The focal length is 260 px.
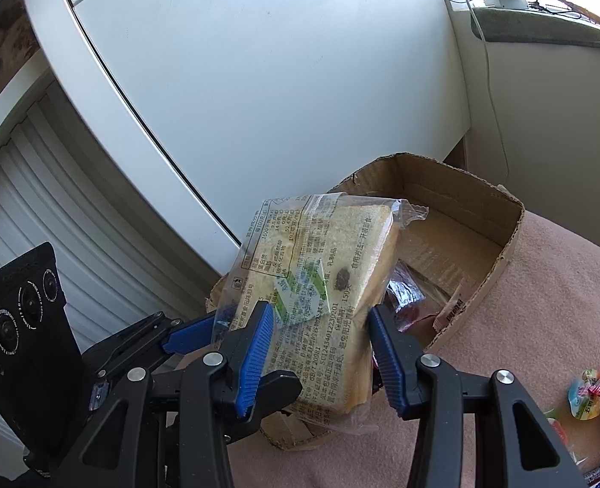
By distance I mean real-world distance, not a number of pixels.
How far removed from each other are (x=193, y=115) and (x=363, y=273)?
21.2 centimetres

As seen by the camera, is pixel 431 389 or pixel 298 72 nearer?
pixel 431 389

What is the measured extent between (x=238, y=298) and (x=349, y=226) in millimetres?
72

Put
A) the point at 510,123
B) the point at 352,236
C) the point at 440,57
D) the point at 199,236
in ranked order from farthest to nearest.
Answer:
the point at 510,123, the point at 440,57, the point at 199,236, the point at 352,236

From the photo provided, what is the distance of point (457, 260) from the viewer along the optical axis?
0.214 m

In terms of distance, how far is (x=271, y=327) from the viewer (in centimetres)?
11.4

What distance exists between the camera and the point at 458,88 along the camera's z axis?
1.440 ft

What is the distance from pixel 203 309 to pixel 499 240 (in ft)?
1.516

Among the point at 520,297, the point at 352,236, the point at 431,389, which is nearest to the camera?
the point at 431,389

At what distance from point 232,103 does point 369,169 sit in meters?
0.161

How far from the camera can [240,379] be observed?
0.071m

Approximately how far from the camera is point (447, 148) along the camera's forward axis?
49.4 cm

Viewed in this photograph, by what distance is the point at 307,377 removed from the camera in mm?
106

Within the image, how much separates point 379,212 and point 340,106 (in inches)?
9.73

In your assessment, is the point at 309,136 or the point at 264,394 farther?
the point at 309,136

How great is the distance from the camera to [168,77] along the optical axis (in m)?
0.183

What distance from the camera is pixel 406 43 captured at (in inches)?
12.38

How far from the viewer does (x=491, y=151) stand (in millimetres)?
511

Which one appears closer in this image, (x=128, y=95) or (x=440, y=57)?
(x=128, y=95)

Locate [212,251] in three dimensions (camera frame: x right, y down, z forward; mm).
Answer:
(-95, 8, 274)

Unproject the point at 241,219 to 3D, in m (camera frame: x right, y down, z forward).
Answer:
(-0.066, -0.027, 0.287)

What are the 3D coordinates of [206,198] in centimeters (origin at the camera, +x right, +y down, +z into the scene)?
(-9.6, -4.6, 25.5)

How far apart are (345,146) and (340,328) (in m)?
0.285
